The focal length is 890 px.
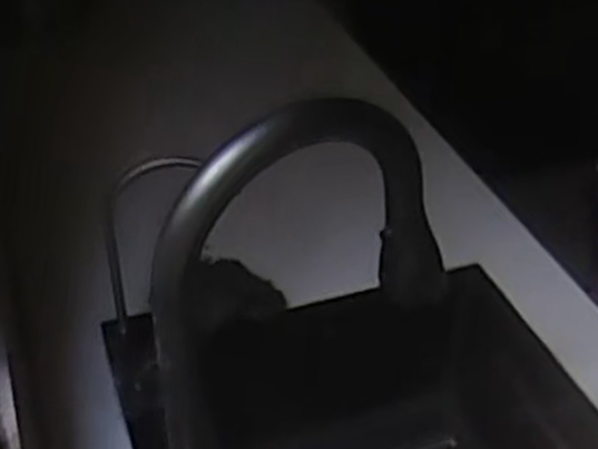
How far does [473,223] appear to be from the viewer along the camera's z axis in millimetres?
1092

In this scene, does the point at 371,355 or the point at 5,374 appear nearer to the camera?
the point at 5,374

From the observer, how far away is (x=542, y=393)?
3.177 ft

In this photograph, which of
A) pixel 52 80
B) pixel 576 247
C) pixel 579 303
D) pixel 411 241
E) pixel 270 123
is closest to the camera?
pixel 270 123

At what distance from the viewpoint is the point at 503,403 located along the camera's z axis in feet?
3.493

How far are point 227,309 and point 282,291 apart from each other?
9.0cm

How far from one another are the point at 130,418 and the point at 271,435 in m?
0.245

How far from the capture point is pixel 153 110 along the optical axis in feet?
4.431

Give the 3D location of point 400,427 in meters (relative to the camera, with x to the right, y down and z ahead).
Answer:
(0.124, 0.249, 1.077)

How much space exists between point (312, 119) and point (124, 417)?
1.434 feet

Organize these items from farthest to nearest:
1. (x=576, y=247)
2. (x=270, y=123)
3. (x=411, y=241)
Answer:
(x=576, y=247), (x=411, y=241), (x=270, y=123)

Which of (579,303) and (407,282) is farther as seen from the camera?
(579,303)

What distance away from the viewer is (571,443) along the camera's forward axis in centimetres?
93.6

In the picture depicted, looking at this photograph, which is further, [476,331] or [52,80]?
[52,80]

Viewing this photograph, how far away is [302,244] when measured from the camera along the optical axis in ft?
3.388

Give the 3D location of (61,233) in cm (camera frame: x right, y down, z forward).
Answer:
(-34.2, 1.3, 126.8)

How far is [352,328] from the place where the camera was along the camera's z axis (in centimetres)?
99.9

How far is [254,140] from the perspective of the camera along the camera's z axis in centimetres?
52.3

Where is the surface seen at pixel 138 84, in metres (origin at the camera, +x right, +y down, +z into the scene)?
(-0.244, -0.212, 1.348)

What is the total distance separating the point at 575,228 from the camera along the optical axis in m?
2.101

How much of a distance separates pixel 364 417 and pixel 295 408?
9.8 centimetres

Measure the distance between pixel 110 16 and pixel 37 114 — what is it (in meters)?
0.566

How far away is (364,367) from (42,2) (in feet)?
3.365
